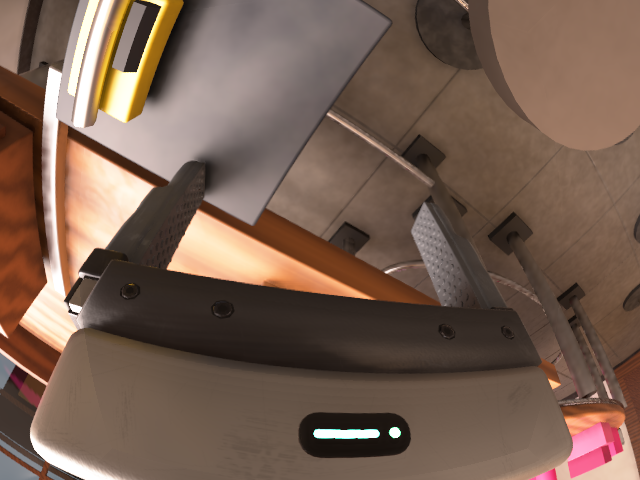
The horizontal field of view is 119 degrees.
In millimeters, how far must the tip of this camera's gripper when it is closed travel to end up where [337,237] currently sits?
1240

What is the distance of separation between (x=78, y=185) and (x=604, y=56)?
0.734 meters

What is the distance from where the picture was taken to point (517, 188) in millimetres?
1177

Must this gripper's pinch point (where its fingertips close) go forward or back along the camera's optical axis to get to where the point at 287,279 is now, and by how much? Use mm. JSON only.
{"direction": "forward", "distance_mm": 104}

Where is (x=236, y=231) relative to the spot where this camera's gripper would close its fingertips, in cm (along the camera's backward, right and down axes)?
(-7.6, -6.1, 1.5)

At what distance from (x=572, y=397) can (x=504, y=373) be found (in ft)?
15.454

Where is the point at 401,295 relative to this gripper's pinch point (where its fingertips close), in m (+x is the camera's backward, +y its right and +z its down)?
(-0.140, 0.082, 0.075)

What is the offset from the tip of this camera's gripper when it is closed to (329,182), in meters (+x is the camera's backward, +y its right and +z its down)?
(-1.100, 0.041, -0.215)

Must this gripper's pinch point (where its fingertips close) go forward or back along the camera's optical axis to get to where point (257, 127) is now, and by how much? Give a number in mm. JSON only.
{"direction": "back", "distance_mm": 25}

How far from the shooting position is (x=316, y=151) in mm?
1169

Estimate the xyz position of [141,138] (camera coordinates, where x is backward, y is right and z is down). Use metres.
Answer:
(-0.130, -0.089, -0.051)

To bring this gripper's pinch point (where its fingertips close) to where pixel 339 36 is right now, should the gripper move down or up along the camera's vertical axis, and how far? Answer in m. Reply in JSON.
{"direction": "up", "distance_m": 0.057}

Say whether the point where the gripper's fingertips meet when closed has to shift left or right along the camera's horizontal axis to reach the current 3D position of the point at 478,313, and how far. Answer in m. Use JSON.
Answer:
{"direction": "right", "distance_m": 0.045}

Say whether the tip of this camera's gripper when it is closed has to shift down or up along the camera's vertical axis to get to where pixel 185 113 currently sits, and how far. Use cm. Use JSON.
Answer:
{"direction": "up", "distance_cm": 3.6}

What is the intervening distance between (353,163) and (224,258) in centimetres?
101.9

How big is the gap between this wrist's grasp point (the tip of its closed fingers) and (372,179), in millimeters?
1121

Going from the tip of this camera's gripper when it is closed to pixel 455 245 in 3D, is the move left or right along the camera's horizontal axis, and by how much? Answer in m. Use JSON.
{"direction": "right", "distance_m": 0.061}

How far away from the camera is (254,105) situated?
0.120m

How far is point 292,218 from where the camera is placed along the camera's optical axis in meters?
1.377

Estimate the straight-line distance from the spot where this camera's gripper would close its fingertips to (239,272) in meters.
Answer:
0.132
